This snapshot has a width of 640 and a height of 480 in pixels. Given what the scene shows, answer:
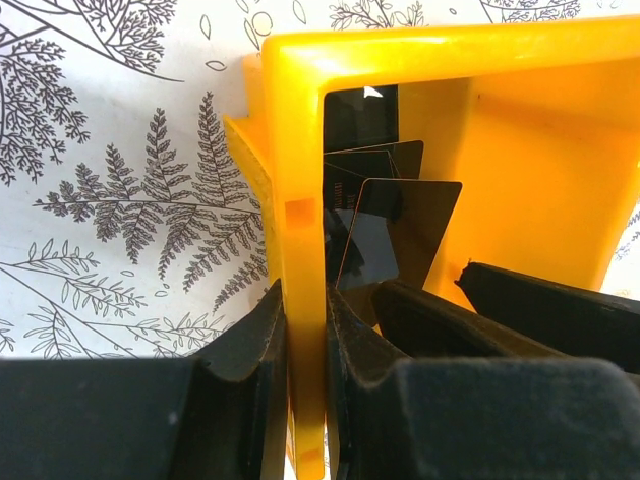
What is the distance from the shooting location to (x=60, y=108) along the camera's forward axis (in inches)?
4.93

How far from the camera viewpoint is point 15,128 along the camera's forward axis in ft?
0.403

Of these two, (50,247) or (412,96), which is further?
(412,96)

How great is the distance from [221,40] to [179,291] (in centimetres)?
10.2

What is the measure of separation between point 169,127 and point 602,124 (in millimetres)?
145

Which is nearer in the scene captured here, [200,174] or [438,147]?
[200,174]

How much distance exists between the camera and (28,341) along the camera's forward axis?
0.511 ft

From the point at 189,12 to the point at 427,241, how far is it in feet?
0.454

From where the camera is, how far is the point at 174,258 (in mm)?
164

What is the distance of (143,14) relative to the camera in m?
0.123

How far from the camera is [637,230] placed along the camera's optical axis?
0.297 m

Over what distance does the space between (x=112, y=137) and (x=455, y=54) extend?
11.2 centimetres

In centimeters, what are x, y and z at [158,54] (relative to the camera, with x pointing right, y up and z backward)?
(-5.3, 6.1, -12.9)

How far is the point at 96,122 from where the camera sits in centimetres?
13.1

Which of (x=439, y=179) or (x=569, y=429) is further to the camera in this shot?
(x=439, y=179)

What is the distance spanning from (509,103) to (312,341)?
126mm

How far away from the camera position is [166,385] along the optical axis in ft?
0.105

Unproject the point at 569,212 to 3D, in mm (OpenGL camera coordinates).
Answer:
(91, 10, -147)

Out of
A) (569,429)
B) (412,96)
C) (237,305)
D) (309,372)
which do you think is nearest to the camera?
(569,429)

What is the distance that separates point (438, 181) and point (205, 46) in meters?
0.111

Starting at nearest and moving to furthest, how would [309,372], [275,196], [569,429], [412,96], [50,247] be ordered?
[569,429]
[275,196]
[309,372]
[50,247]
[412,96]

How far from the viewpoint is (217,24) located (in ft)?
0.433

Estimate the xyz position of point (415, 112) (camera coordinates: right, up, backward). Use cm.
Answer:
(4.1, 5.5, -17.2)
